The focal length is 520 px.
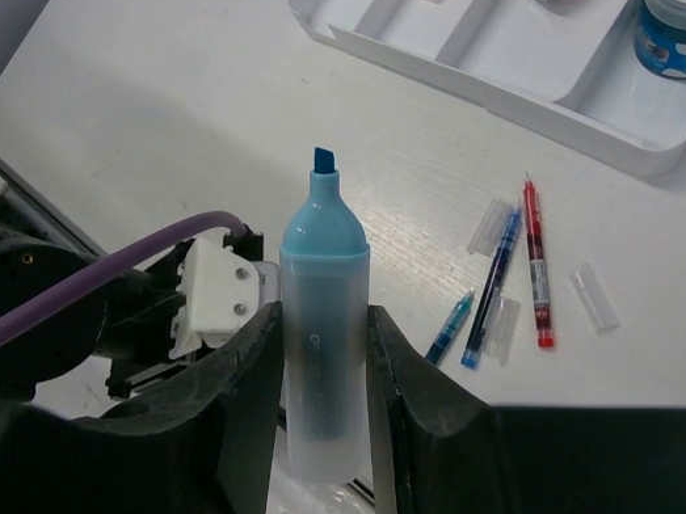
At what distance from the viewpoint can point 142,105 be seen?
1.772ft

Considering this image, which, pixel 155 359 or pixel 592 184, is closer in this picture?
pixel 155 359

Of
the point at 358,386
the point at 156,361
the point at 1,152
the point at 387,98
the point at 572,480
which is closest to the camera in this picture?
the point at 572,480

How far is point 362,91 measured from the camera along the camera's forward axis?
17.26 inches

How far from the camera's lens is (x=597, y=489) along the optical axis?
0.102 ft

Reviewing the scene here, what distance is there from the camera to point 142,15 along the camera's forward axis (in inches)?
22.74

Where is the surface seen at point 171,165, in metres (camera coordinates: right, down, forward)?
(-0.169, -0.089, 0.503)

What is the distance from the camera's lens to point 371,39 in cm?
41.0

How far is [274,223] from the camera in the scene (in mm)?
440

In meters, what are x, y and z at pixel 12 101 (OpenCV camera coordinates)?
(-0.413, -0.194, 0.634)

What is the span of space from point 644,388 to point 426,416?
0.974 ft

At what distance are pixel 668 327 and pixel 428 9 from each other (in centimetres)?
30.6

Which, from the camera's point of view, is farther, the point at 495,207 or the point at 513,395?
the point at 495,207

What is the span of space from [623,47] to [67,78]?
582 mm

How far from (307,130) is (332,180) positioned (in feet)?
1.091

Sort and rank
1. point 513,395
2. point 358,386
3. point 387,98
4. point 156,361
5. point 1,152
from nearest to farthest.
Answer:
1. point 358,386
2. point 156,361
3. point 513,395
4. point 387,98
5. point 1,152

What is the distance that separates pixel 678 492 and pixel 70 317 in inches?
8.92

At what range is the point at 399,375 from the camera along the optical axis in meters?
0.093

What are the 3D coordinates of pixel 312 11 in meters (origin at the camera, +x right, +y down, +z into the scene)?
(-0.028, -0.229, 0.473)

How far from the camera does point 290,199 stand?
1.442 feet

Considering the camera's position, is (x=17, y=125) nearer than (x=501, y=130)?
No

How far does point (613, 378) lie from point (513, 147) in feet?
0.564

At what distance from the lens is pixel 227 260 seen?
267mm
